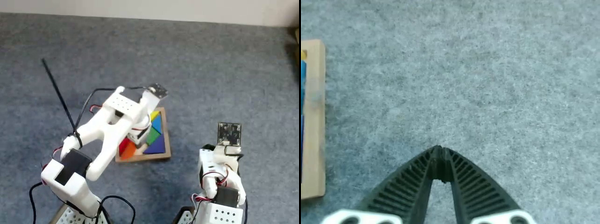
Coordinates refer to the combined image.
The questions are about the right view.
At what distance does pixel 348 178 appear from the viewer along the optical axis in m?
0.143

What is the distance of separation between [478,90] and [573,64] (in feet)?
0.289

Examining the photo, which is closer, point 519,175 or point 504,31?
point 519,175

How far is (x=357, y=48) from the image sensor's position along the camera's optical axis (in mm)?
177

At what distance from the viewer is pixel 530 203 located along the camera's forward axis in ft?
0.476

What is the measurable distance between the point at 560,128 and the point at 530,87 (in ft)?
0.130

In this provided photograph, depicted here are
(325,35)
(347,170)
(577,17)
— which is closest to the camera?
(347,170)

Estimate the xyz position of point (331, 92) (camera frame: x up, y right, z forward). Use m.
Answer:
(0.015, -0.096, 0.163)

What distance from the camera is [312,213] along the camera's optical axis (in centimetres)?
13.5

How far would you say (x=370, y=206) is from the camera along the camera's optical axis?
0.082m

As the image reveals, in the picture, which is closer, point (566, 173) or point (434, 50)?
point (566, 173)

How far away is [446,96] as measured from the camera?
16.7 centimetres

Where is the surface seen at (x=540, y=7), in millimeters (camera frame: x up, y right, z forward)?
(101, 81, 202)

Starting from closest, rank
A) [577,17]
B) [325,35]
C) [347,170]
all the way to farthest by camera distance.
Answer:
[347,170] < [325,35] < [577,17]

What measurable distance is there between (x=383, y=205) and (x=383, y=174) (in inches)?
2.61

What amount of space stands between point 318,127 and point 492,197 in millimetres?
127

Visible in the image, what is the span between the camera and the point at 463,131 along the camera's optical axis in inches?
6.26

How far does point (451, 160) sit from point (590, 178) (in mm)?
110

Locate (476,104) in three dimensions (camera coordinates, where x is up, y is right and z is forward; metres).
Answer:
(0.006, 0.017, 0.167)

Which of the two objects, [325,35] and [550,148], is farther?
[325,35]

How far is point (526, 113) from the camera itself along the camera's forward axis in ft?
0.547

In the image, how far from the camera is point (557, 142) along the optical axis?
16.0 centimetres

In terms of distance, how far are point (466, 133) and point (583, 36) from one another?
5.66 inches
